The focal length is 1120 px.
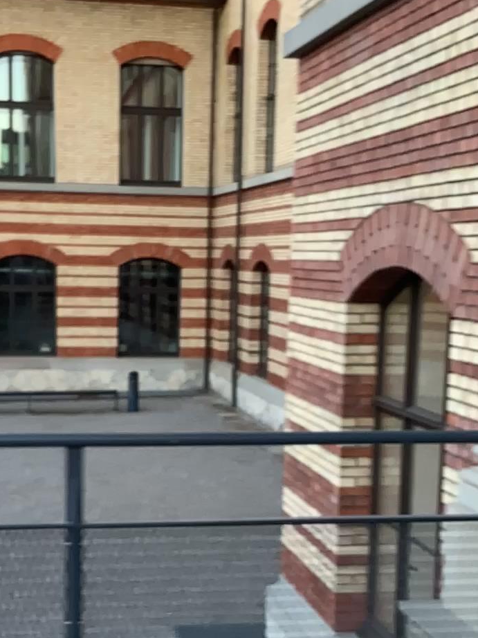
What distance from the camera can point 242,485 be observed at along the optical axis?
266 cm

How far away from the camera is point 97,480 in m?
2.60

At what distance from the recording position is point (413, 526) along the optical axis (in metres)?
2.76

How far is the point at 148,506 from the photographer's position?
8.62 feet

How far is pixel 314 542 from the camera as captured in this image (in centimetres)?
270
